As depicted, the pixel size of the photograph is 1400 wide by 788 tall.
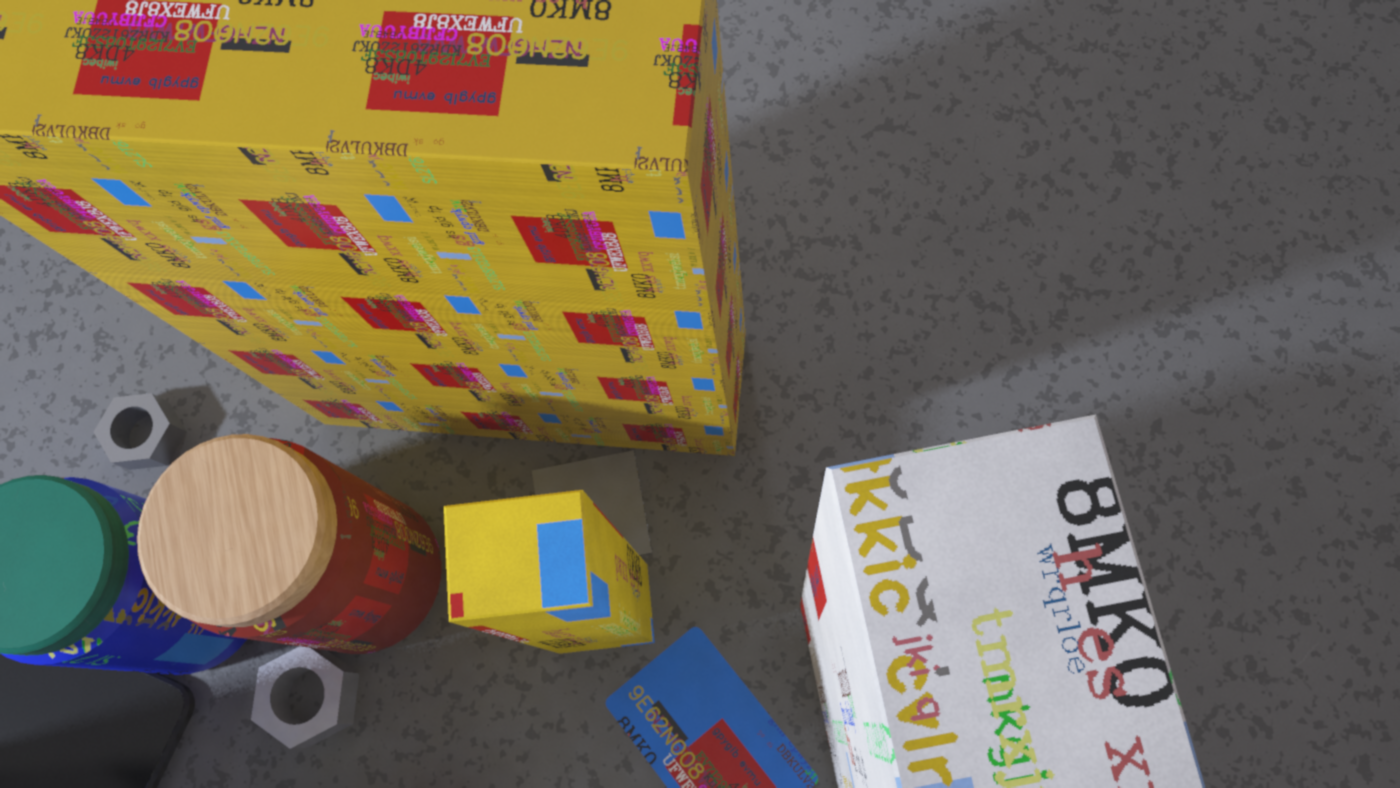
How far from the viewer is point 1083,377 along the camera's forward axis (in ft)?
1.773

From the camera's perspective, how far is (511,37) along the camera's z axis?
27.0 centimetres

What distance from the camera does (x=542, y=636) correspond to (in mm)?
428

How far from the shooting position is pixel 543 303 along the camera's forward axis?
355 millimetres

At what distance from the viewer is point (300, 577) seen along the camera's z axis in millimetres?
395

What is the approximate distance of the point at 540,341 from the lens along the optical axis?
1.291 ft

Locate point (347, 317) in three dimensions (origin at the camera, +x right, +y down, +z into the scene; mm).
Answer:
(-119, -26, 388)

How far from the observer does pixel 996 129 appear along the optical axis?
1.894 ft

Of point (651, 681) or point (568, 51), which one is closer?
point (568, 51)

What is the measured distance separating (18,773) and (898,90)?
1.721ft

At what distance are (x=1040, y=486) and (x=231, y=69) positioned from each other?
0.207 m

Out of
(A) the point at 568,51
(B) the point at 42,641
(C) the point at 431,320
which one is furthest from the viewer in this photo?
(B) the point at 42,641

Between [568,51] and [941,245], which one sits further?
[941,245]

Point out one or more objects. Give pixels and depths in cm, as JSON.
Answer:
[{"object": "box", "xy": [546, 574], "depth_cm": 34.7}]

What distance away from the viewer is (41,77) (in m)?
0.276

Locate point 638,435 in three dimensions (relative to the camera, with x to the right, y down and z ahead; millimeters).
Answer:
(-28, 19, 518)

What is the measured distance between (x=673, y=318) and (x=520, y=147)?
0.347 feet

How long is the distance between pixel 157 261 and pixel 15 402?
286 mm
